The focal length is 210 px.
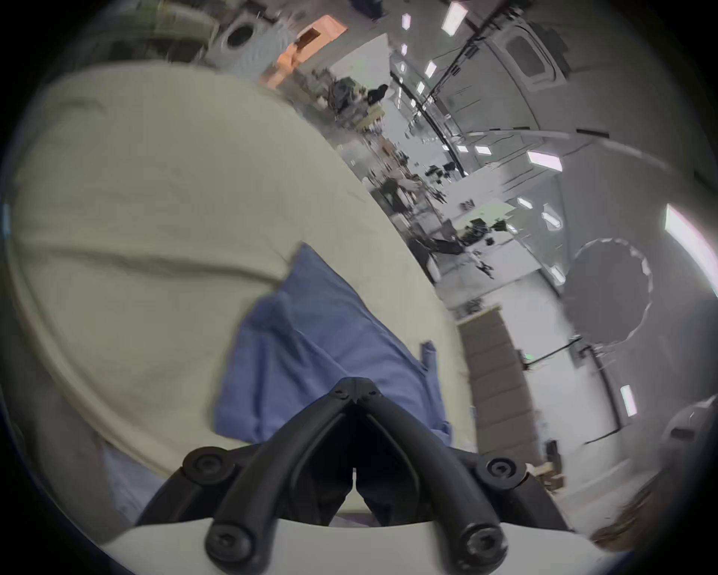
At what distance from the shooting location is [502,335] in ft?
3.912

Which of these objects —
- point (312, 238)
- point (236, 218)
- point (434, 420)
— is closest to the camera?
point (236, 218)

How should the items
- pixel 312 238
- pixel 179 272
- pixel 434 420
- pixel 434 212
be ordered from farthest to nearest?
1. pixel 434 212
2. pixel 434 420
3. pixel 312 238
4. pixel 179 272

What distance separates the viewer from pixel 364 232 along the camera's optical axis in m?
0.705

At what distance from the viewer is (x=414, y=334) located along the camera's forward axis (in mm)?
711

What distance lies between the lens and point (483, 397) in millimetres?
991

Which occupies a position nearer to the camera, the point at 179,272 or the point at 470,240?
the point at 179,272

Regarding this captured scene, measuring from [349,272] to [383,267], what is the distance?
0.832ft

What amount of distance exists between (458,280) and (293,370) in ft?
12.062

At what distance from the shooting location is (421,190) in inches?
149.43

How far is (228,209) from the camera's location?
0.806 feet

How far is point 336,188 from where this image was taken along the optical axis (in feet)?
2.161

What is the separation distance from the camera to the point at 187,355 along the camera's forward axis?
143mm

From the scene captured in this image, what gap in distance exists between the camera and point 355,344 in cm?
38.5

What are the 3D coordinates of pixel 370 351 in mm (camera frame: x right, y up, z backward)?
(21, -126, -413)

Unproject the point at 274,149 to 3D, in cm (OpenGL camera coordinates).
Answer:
(-20.6, 33.7, -42.0)

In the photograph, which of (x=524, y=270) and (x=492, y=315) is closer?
(x=492, y=315)

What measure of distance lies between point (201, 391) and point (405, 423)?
0.580 ft

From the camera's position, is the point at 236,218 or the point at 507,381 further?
the point at 507,381

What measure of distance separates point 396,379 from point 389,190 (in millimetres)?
4020

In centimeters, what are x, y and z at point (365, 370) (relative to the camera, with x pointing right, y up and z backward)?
(1.2, -15.3, -37.8)

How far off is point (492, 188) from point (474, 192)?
63.5 cm

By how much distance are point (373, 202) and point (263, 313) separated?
0.954 metres
